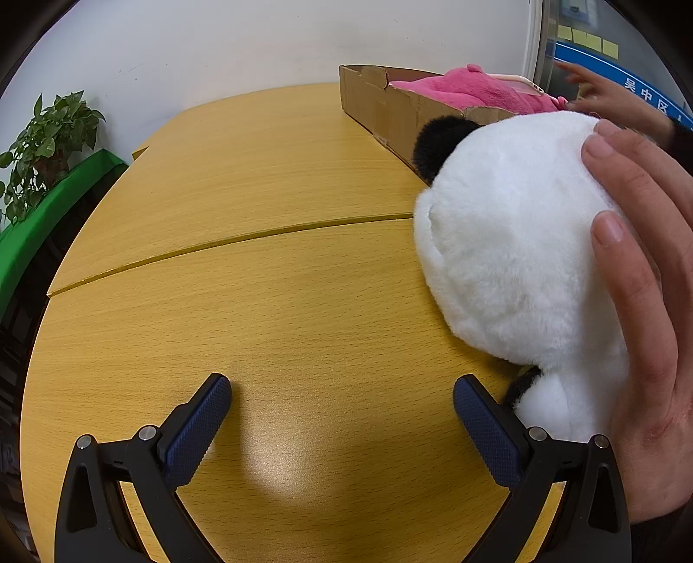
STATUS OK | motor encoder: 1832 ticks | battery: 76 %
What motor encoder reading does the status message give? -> The motor encoder reading is 1832 ticks.
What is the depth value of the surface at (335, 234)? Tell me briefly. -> That's 20.5 cm.
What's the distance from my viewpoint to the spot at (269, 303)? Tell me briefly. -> Maybe 16.8 cm.
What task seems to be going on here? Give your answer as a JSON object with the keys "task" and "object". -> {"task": "handling a soft toy near the gripper", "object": "black and white plush toy"}
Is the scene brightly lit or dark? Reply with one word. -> Bright
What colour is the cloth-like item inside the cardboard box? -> Bright pink
